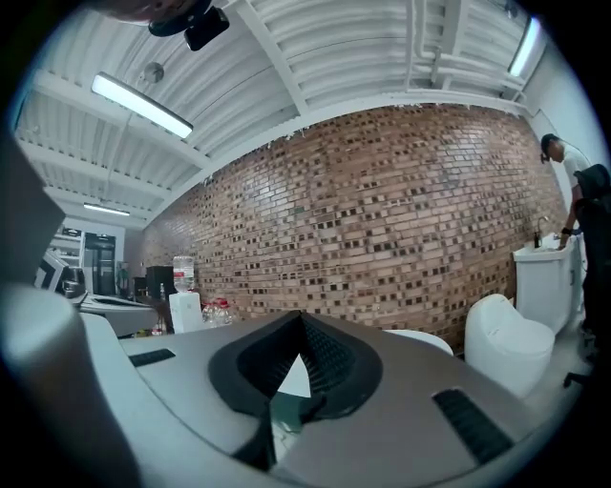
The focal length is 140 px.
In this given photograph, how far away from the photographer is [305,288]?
3.712 feet

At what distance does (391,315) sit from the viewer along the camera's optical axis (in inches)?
34.81

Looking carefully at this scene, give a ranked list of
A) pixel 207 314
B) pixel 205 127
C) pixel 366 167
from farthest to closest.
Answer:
pixel 205 127 → pixel 207 314 → pixel 366 167

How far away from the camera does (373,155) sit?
1.036 m

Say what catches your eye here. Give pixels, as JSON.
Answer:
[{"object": "person", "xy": [572, 192]}]

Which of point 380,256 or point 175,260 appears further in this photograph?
point 175,260

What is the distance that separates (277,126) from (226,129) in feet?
2.452

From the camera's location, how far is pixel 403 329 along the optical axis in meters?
0.837

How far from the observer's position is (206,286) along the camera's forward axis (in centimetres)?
156.5

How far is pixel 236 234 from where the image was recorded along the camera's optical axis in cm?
145.0

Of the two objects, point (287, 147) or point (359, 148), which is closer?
point (359, 148)

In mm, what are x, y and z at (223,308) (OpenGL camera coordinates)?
(-714, -610, -1134)

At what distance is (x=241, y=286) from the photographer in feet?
4.473

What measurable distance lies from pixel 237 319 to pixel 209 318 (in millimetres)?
347

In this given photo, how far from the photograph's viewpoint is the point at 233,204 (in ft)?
4.970

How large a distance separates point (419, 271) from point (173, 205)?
144.92 inches

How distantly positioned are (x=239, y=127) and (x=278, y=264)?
6.111ft

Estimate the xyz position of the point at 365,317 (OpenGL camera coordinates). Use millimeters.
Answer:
(460, -575, -949)
